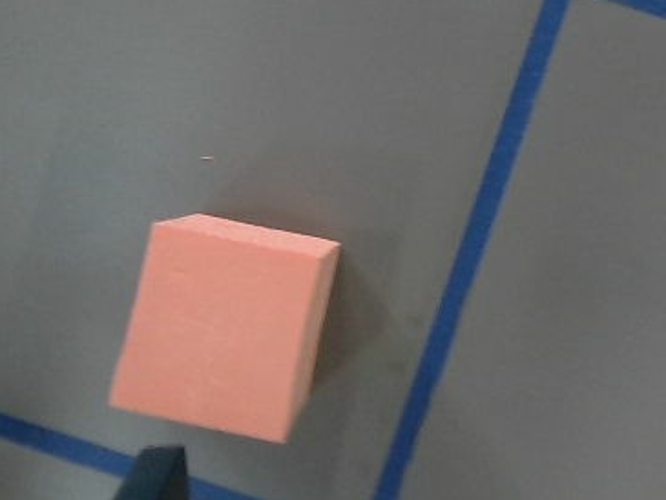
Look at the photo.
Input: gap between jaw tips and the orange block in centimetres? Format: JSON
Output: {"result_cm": 12.8}
